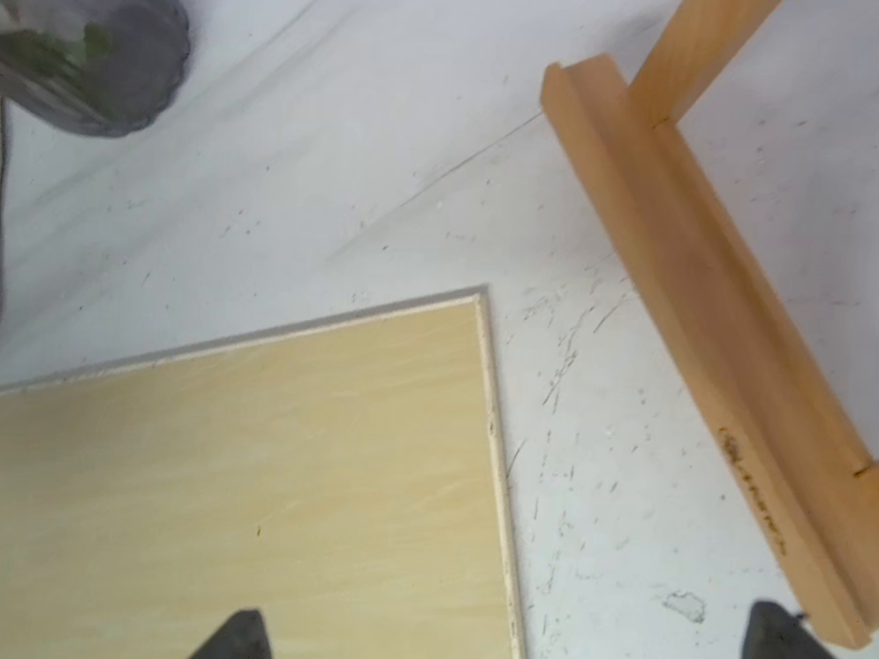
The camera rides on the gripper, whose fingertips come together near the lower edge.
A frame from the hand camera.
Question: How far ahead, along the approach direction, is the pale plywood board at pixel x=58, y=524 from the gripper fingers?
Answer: 17.6 centimeters in the pointing direction.

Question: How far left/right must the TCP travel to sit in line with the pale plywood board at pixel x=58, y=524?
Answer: Probably 24.4 centimeters left.

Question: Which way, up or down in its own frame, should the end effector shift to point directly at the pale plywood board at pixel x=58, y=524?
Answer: The gripper should go down.

